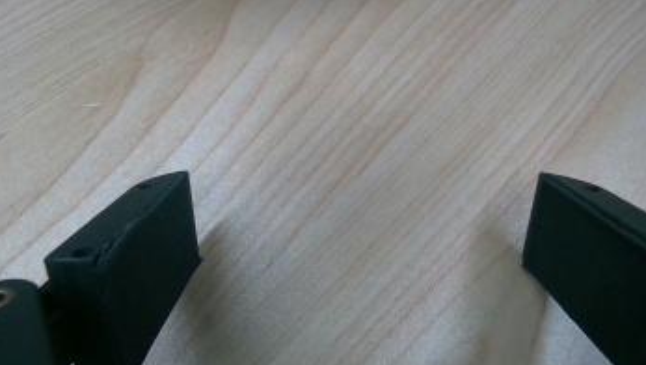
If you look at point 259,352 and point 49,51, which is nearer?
point 259,352

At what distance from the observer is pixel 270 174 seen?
11.2 cm

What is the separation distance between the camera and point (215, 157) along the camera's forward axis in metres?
0.115

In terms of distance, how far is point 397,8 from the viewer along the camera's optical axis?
0.140 m

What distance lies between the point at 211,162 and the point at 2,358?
72mm

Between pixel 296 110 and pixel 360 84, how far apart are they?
22 mm

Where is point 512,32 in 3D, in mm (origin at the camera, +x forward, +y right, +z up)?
(135, 64, 50)

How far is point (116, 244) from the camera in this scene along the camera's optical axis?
0.062m

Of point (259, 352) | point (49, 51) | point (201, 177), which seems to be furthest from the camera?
point (49, 51)

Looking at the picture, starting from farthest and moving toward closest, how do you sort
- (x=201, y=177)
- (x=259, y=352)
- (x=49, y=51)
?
(x=49, y=51) → (x=201, y=177) → (x=259, y=352)

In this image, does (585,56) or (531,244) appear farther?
(585,56)

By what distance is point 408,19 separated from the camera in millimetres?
137

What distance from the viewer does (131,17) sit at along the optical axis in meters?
0.139

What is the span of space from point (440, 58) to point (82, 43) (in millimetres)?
117

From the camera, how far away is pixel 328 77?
127mm

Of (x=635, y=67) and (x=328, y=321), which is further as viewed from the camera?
(x=635, y=67)

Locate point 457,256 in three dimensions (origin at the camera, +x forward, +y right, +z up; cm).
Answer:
(10.1, 3.4, -1.9)

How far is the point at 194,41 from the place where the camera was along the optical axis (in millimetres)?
134

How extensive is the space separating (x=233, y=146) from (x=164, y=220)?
0.144ft

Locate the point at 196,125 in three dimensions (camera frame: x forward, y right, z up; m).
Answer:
(0.119, -0.037, 0.017)

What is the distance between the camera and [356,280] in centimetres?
9.9

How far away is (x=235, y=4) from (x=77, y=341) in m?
0.118

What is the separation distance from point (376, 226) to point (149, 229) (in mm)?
56
